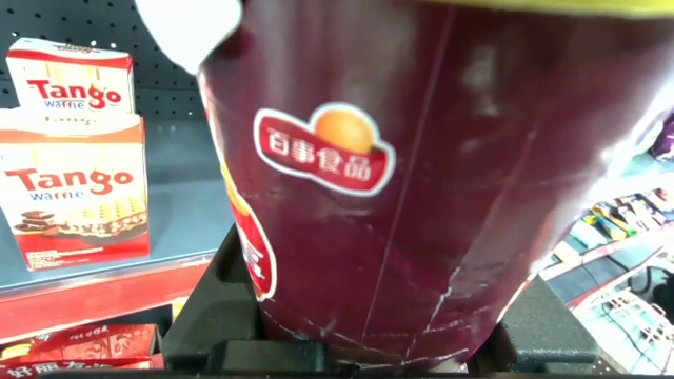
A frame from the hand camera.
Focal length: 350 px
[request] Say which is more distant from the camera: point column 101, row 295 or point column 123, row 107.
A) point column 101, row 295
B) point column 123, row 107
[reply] B
